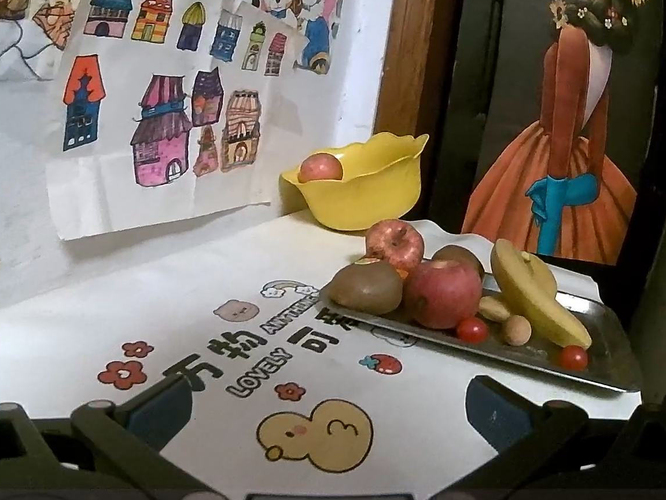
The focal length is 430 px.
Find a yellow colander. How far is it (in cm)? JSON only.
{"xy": [381, 185], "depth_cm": 54.3}
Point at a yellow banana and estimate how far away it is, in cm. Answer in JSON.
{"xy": [551, 321], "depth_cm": 34.4}
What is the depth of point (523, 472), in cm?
6.6
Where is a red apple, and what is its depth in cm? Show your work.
Location: (442, 292)
Opposite edges: (403, 294), (481, 294)
Span in pixels = 481 - 403 = 78 px
True span ~ 6.7 cm
Distance = focal length * true span / span in pixels = 430 * 6.7 / 78 = 36.9 cm
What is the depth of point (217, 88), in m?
0.44
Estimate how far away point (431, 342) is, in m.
0.35
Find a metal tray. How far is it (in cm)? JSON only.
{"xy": [613, 368], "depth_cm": 32.6}
